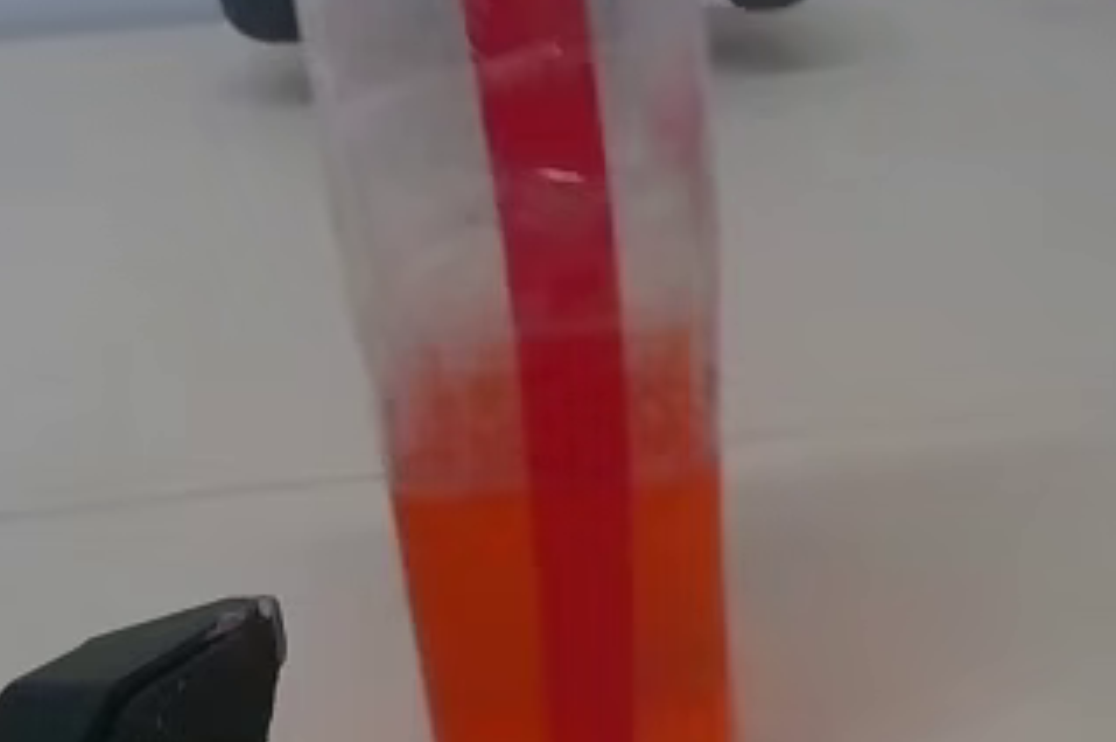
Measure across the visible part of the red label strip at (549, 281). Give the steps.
Physical span ≈ 1.3 cm
Opposite edges: (507, 287), (618, 272)
Span in the image = √((618 − 507)² + (287 − 272)²) = 112 px
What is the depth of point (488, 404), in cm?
16.1
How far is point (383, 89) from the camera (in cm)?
14.5
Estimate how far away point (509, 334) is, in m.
0.158
